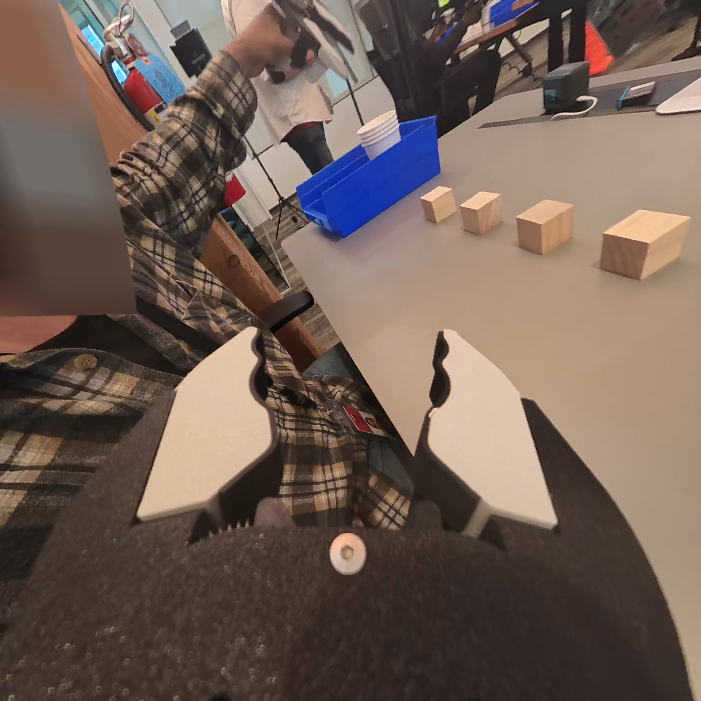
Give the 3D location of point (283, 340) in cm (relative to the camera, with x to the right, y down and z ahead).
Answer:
(-23.5, -3.4, 102.7)

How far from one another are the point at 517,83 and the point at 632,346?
4.907m

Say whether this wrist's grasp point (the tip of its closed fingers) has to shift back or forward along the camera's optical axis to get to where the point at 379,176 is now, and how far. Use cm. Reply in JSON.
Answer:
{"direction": "forward", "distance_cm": 45.5}

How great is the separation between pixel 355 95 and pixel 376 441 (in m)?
5.658

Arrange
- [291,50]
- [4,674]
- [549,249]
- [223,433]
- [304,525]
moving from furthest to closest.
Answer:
1. [291,50]
2. [549,249]
3. [304,525]
4. [223,433]
5. [4,674]

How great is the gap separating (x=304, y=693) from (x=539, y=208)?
425 millimetres

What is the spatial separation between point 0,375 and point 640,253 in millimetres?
477

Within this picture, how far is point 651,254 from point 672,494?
0.643ft

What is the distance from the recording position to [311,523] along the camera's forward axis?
26.7cm

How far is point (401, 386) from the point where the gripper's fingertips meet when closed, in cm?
17.4

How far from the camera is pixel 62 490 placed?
0.164 meters

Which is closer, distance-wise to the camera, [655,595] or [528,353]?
[655,595]

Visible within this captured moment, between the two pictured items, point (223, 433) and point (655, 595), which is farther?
point (223, 433)

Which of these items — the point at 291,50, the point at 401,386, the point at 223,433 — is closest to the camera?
the point at 223,433

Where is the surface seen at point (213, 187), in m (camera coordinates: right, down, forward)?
(-0.242, -0.287, 0.519)

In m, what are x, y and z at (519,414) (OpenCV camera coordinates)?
(0.047, 0.018, 0.082)

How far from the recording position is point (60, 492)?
16.3cm

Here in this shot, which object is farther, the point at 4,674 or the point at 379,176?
the point at 379,176

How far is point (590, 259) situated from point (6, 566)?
1.586 feet

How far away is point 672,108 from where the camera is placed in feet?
1.352

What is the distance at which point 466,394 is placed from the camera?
0.291ft

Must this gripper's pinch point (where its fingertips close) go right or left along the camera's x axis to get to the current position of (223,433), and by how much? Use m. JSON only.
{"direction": "left", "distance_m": 0.032}

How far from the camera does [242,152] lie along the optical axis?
0.551 m

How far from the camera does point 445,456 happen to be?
70 mm

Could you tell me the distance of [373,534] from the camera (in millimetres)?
52

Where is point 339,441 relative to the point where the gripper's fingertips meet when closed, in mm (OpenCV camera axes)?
(-13, 117, 206)

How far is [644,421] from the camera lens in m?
0.194
